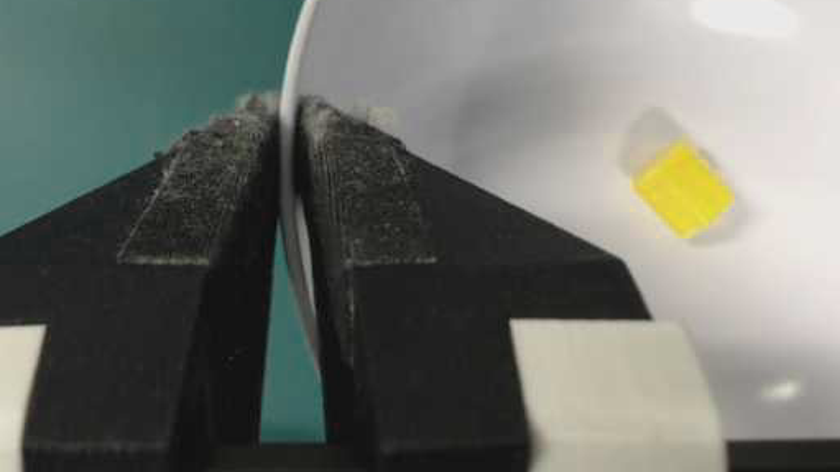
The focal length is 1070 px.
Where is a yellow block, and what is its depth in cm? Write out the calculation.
Position in the image: (681, 186)
Opposite edges: (656, 159), (713, 221)
Size in pixels = sqrt((713 - 656)^2 + (221 - 159)^2) = 84 px
Actual size ≈ 1.6 cm
Depth = focal length * actual size / size in pixels = 1070 * 1.6 / 84 = 20.4 cm
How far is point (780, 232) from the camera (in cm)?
20.4
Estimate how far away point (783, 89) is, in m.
0.20
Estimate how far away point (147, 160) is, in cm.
23.3
